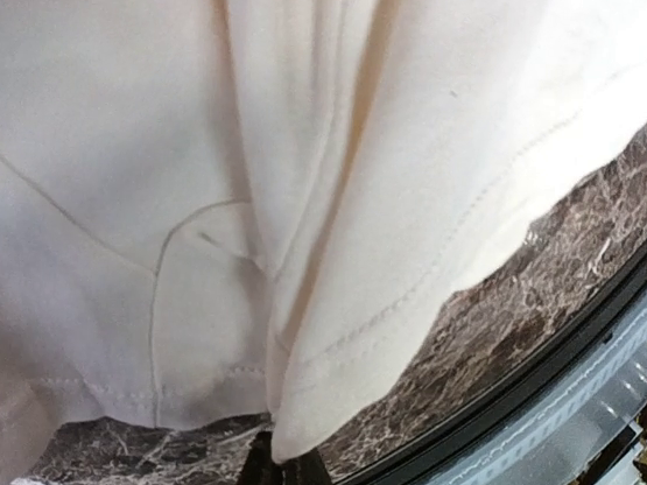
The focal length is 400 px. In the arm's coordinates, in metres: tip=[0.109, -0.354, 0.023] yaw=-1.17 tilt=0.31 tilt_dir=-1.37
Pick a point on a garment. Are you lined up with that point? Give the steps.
Garment: at (212, 178)
Going straight down, the gripper lands at: (281, 438)
Gap right in the picture ≈ -0.010 m
Gap up in the picture ≈ 0.072 m
Picture right, in the arm's axes = (cos(yaw), sin(yaw)) = (cos(-1.17), sin(-1.17)) = (0.390, -0.921)
Picture up, in the arm's axes = (-sin(yaw), cos(yaw)) = (0.921, 0.390)
Move = gap right * picture right + gap up * picture up = -0.010 * (0.390, -0.921) + 0.072 * (0.921, 0.390) = (0.062, 0.037) m
Goal = tip + move = (0.109, -0.354) + (0.062, 0.037) = (0.171, -0.317) m
Distance to move = sqrt(0.062^2 + 0.037^2) = 0.072 m
Lined up (within 0.02 m)? 0.072 >= 0.02, so no
